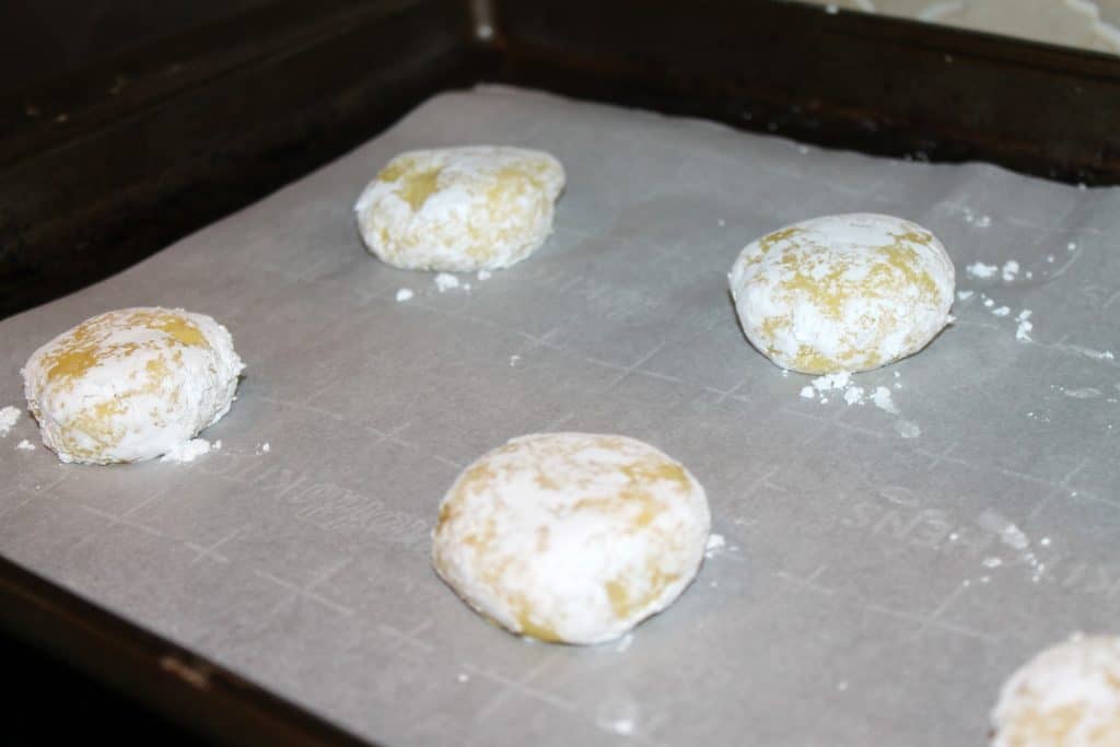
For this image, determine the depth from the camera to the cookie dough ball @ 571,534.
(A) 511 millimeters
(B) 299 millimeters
(B) 299 millimeters
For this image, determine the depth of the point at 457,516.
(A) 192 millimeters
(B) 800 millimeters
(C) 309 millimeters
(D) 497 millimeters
(C) 309 millimeters
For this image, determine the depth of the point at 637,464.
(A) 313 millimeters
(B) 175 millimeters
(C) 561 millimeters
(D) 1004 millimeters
(A) 313 millimeters
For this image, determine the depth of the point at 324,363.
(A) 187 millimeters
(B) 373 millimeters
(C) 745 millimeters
(B) 373 millimeters
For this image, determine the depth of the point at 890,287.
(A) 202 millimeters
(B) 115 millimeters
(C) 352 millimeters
(C) 352 millimeters
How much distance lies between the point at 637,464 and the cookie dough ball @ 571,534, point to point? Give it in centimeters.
2.0 centimeters
